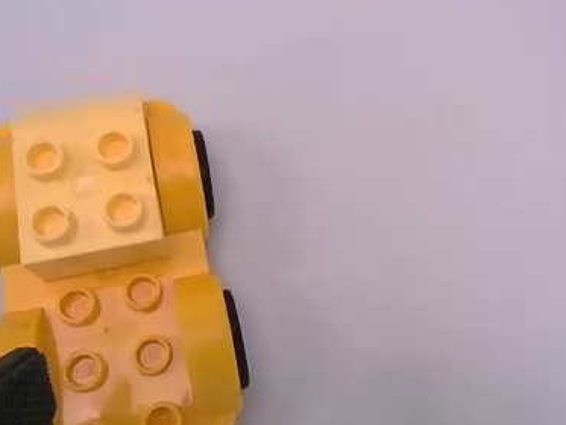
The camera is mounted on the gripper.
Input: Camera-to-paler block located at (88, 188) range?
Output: 14.4 cm
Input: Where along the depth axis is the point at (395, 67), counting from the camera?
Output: 21.1 cm
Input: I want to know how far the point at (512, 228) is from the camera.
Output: 19.7 cm
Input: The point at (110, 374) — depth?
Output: 14.9 cm
